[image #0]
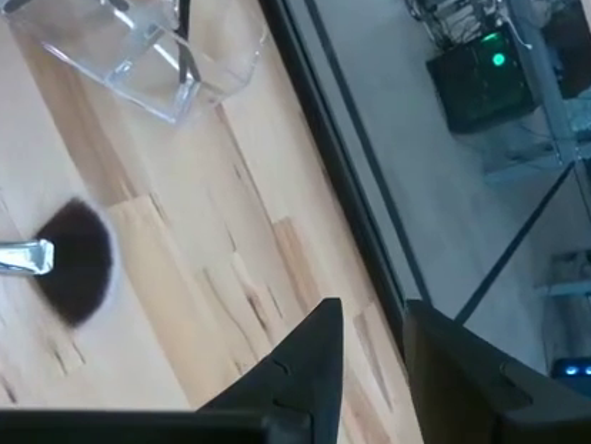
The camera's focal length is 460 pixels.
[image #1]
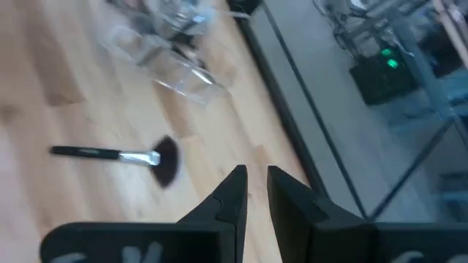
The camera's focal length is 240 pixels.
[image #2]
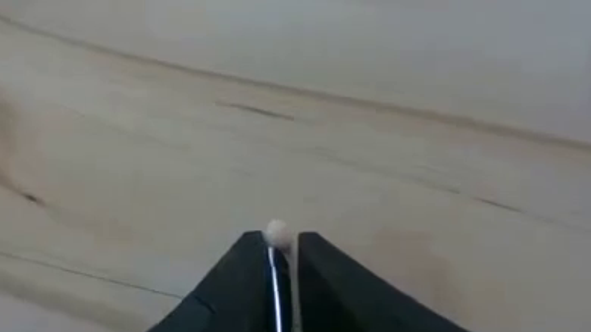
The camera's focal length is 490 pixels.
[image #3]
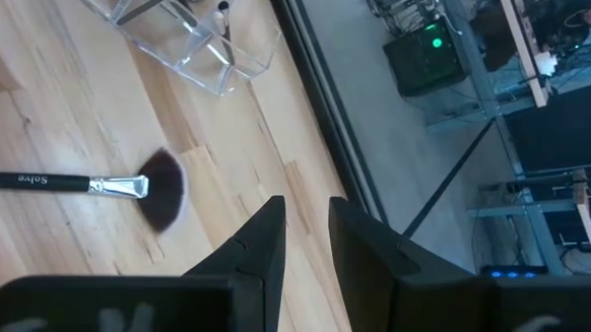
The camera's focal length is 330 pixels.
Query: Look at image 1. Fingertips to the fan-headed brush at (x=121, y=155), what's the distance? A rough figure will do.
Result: 239mm.
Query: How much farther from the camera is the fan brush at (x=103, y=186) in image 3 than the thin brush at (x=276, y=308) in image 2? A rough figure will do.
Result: 153mm.
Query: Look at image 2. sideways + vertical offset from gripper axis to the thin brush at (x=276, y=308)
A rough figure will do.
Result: Left by 1mm; down by 6mm.
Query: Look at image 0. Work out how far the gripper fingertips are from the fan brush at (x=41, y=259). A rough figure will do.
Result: 215mm.
